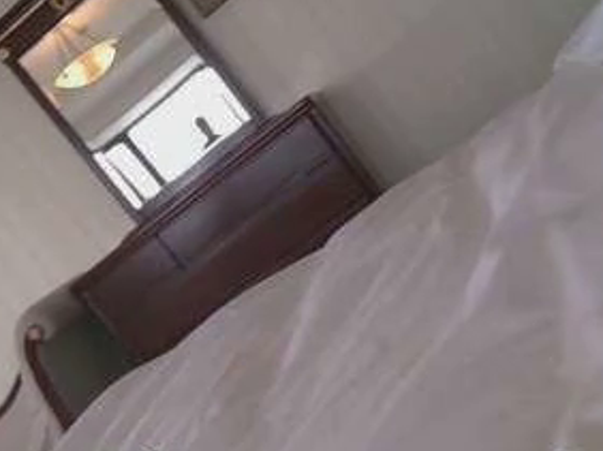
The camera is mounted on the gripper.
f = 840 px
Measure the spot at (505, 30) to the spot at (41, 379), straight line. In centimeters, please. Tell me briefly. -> About 221 cm.
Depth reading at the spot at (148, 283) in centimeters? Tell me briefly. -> Around 314 cm.
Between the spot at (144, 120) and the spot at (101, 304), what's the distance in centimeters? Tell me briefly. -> Estimated: 81 cm.
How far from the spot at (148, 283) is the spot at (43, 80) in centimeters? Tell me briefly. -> About 101 cm.
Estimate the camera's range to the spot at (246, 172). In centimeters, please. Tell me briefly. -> The camera is 305 cm from the spot at (246, 172).
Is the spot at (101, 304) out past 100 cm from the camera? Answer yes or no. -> Yes
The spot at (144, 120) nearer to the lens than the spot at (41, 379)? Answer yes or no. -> No
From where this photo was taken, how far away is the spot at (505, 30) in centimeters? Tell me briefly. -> Roughly 335 cm.
